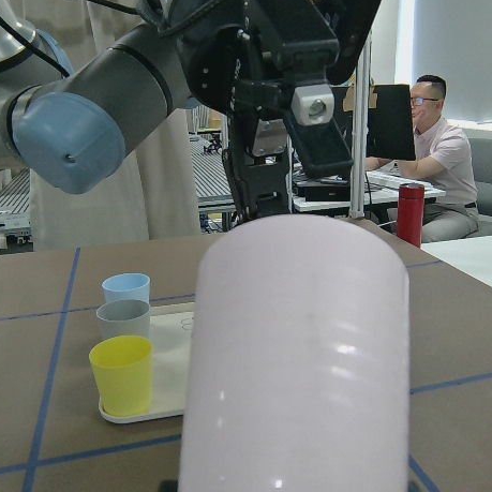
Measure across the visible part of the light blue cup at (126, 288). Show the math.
Real size ≈ 8.0 cm
Opposite edges: (103, 288), (149, 288)
Size in the image = 149 - 103 = 46 px
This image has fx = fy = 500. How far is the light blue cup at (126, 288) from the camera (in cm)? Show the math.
Depth = focal length × real size / size in the image = 500 × 8.0 / 46 = 87.0 cm
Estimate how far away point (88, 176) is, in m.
0.40
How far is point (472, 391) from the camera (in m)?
0.64
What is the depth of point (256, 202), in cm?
34.3
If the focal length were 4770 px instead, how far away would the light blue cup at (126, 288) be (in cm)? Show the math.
Depth = focal length × real size / size in the image = 4770 × 8.0 / 46 = 829.6 cm
